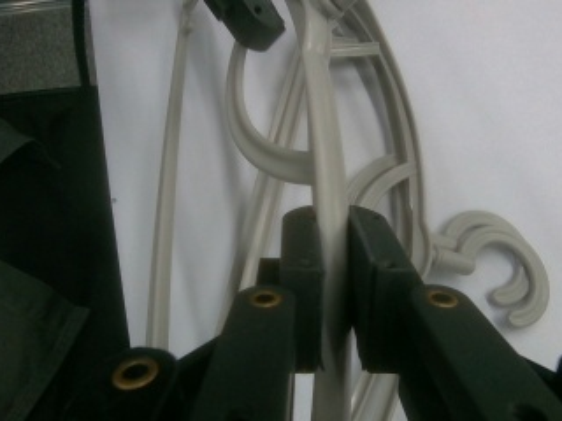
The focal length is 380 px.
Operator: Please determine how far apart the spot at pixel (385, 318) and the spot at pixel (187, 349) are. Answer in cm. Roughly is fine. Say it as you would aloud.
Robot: seventeen centimetres
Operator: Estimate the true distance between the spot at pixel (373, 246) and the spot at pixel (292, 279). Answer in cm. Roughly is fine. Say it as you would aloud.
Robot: two centimetres
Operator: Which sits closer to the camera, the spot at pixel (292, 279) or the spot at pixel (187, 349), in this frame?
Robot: the spot at pixel (292, 279)
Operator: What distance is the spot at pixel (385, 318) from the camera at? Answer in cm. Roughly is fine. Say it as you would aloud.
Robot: seven centimetres
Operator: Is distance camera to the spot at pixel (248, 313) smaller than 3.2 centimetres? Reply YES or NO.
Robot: NO
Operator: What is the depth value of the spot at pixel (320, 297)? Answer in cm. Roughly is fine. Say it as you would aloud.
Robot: eight centimetres
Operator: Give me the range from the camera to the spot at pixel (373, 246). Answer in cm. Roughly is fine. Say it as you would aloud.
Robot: eight centimetres
